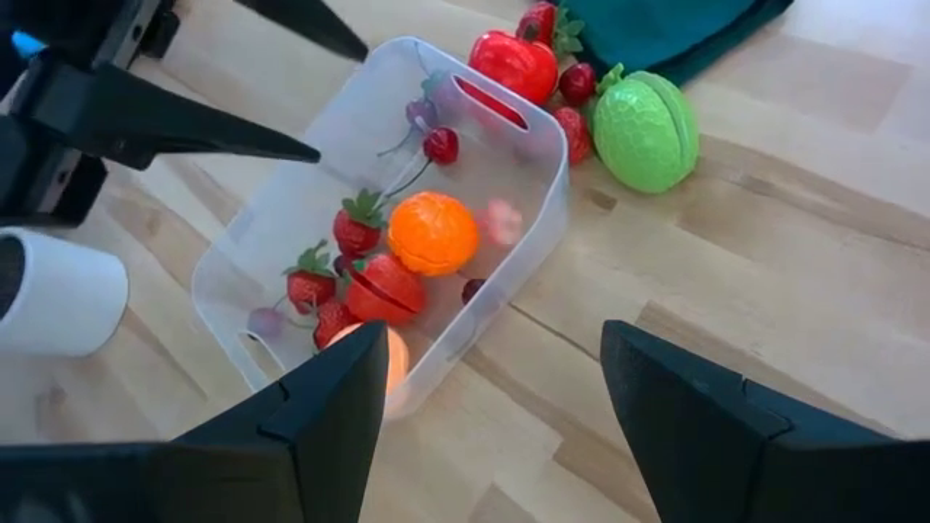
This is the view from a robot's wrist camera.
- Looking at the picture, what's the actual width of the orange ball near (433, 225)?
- 0.050 m
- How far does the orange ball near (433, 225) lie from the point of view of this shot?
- 0.263 m
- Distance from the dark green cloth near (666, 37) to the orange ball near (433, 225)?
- 0.183 m
